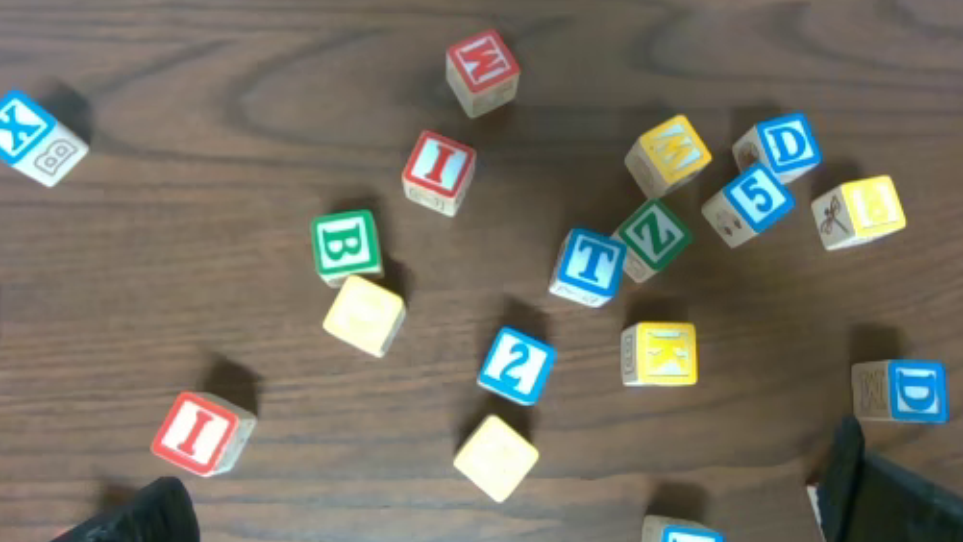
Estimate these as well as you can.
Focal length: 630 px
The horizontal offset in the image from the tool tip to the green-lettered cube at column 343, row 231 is 3in to the left.
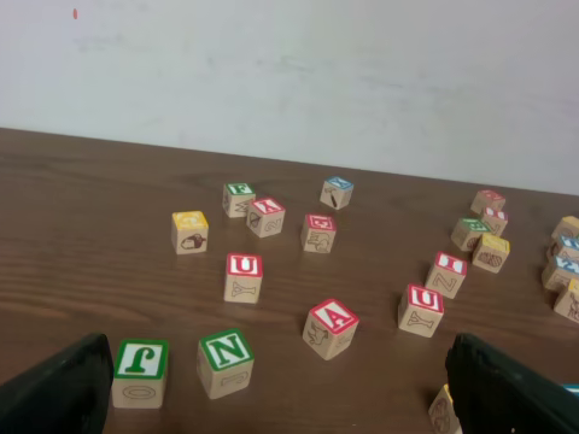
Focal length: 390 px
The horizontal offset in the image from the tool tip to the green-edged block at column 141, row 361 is 3in to the left.
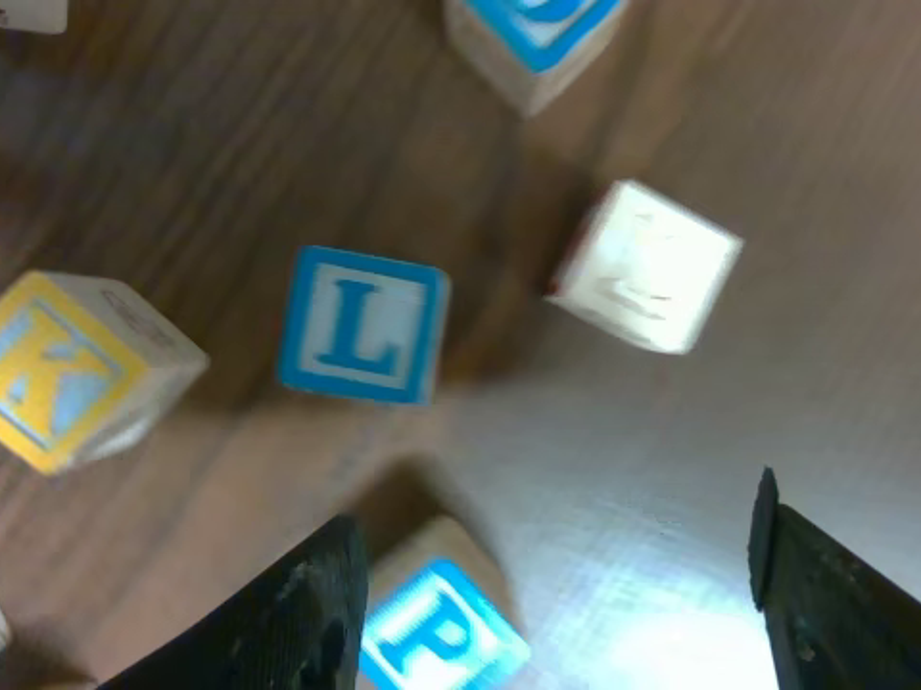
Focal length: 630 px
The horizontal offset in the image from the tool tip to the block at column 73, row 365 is 4in to the left.
